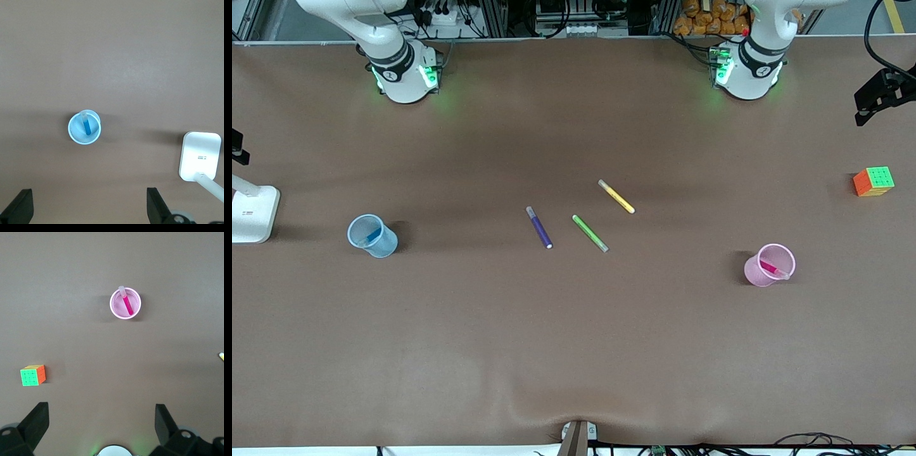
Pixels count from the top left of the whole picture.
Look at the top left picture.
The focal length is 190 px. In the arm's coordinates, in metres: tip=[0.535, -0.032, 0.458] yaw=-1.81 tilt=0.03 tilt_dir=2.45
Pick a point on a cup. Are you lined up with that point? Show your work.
Cup: at (75, 131)
Where the gripper would land: (99, 123)
Error right in the image ≈ -0.071 m
Error up in the image ≈ -0.032 m
Image right, in the arm's axes = (cos(yaw), sin(yaw)) = (cos(-1.81), sin(-1.81)) = (-0.237, -0.972)
Image up, in the arm's axes = (-sin(yaw), cos(yaw)) = (0.972, -0.237)
Move = error right · image right + error up · image up = -0.071 · (-0.237, -0.972) + (-0.032) · (0.972, -0.237) = (-0.014, 0.077) m
New position = tip + move = (0.535, -0.032) + (-0.014, 0.077) = (0.521, 0.045) m
Length of the move = √((-0.014)² + 0.077²) = 0.078 m
Lined up (within 0.02 m)? 0.078 ≥ 0.02, so no
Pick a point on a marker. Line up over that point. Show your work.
Marker: at (87, 126)
Where the gripper would land: (99, 123)
Error right in the image ≈ -0.037 m
Error up in the image ≈ -0.020 m
Image right, in the arm's axes = (cos(yaw), sin(yaw)) = (cos(-1.81), sin(-1.81)) = (-0.237, -0.972)
Image up, in the arm's axes = (-sin(yaw), cos(yaw)) = (0.972, -0.237)
Move = error right · image right + error up · image up = -0.037 · (-0.237, -0.972) + (-0.020) · (0.972, -0.237) = (-0.011, 0.041) m
New position = tip + move = (0.535, -0.032) + (-0.011, 0.041) = (0.524, 0.009) m
Length of the move = √((-0.011)² + 0.041²) = 0.042 m
Lined up already (within 0.02 m)? 0.042 ≥ 0.02, so no
